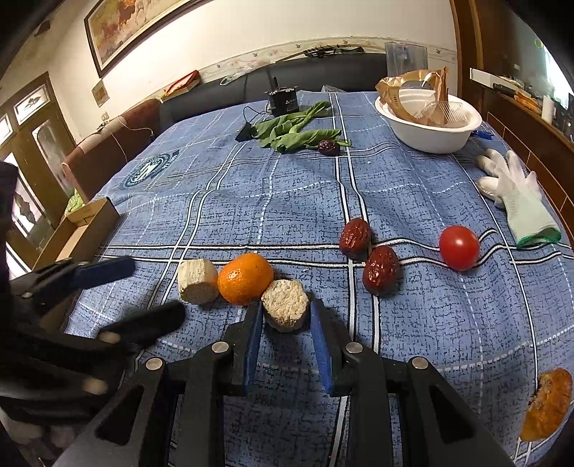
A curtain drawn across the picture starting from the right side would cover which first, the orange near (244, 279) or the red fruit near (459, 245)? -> the red fruit
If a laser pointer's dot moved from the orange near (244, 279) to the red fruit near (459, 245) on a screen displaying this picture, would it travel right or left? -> right
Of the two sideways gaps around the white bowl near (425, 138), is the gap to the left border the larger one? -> yes
